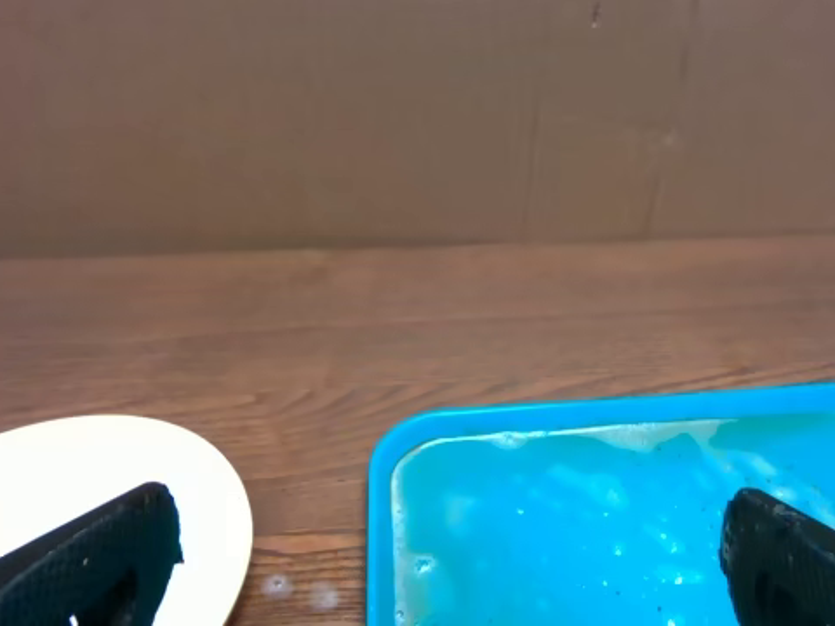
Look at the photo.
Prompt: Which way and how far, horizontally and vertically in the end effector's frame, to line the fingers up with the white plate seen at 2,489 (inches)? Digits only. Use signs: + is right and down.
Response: (-9.2, 5.5)

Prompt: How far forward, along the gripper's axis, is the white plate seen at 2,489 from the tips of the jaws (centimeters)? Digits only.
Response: 15.1

